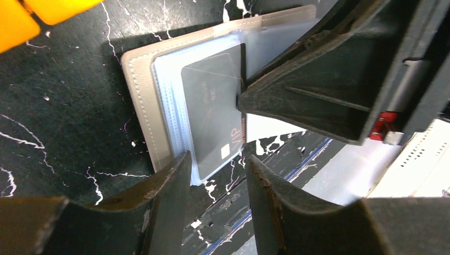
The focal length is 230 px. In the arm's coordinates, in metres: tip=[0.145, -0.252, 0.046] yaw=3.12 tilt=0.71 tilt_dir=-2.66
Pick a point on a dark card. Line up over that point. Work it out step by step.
Dark card: at (211, 76)
Going straight down, the gripper lands at: (204, 146)
Gap right in the image ≈ 0.009 m
Gap up in the image ≈ 0.046 m
Image right, in the arm's axes = (cos(yaw), sin(yaw)) = (cos(3.12), sin(3.12)) = (-1.000, 0.022)
Image up, in the arm's axes = (-sin(yaw), cos(yaw)) = (-0.022, -1.000)
Move = gap right × image right + gap up × image up = 0.009 × (-1.000, 0.022) + 0.046 × (-0.022, -1.000) = (-0.010, -0.046) m
New position = tip + move = (0.145, -0.252) + (-0.010, -0.046) = (0.135, -0.298) m
Length of the move = √((-0.010)² + (-0.046)²) = 0.047 m
Lined up already (within 0.02 m)? 0.047 ≥ 0.02, so no
